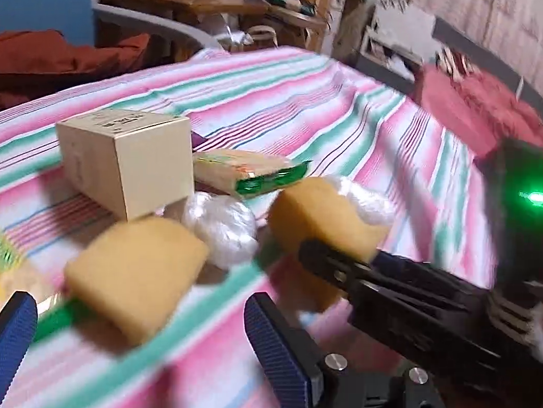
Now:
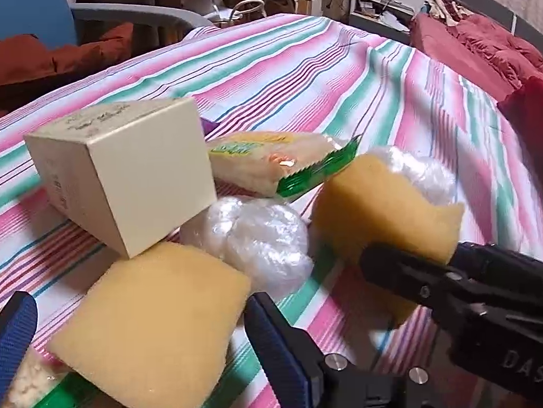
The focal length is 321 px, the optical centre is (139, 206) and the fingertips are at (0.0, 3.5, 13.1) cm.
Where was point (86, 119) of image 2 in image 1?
[109, 120]
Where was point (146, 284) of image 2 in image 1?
[136, 242]
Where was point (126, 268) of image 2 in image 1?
[124, 228]
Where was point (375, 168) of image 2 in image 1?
[324, 189]
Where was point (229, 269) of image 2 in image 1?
[196, 239]
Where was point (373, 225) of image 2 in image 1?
[308, 226]
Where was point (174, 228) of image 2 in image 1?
[161, 207]
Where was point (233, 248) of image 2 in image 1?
[202, 226]
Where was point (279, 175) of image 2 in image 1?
[239, 178]
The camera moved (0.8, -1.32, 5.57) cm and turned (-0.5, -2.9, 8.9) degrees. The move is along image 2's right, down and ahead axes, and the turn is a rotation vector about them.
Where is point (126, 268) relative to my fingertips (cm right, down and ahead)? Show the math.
In image 1: (124, 228)
Lens distortion: small
Without the rotation = (124, 228) rotated by (0.5, 2.9, -8.9) degrees = (144, 226)
Disparity in y = 226 - 268 = -42 px
Pixels from centre = 226 - 206 = 20 px
Depth = (focal length * move down - pixels from centre * move ahead) / disparity = (321 * (-1.32) - 20 * 5.57) / (-42) = (-423.72 - 111.4) / (-42) = -535.12 / (-42) = 12.7 cm
Right of the camera = (x - centre x) * depth / focal length = (126 - 139) * 12.7 / 321 = -0.5 cm
Down from the camera = (y - centre y) * depth / focal length = (268 - 206) * 12.7 / 321 = 2.5 cm
From the fingertips = (right, down, depth) - fingertips = (-0.5, 2.5, 12.7) - (0.0, 3.5, 13.1) = (-0.5, -1.0, -0.4) cm
Would the fingertips close on that exact spot? maybe
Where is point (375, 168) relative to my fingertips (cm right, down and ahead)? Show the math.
In image 1: (324, 189)
Lens distortion: too large to triangulate
Depth by eye ~ 12.6 cm
Right of the camera ~ 11.7 cm
Down from the camera ~ -1.9 cm
From the fingertips = (right, down, depth) - fingertips = (11.7, -1.9, 12.6) - (0.0, 3.5, 13.1) = (11.7, -5.4, -0.5) cm
Would the fingertips close on that exact spot? no
